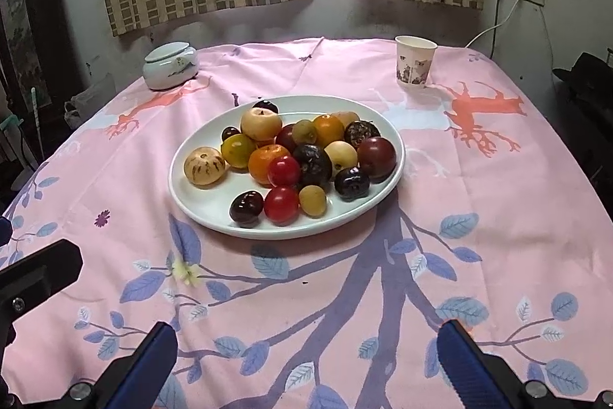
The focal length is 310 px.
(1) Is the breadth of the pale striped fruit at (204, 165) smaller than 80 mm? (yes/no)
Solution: yes
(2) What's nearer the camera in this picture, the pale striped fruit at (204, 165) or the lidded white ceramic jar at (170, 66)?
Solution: the pale striped fruit
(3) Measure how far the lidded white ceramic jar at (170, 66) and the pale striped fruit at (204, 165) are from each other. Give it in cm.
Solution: approx. 42.6 cm
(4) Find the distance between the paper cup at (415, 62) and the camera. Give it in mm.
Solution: approx. 436 mm
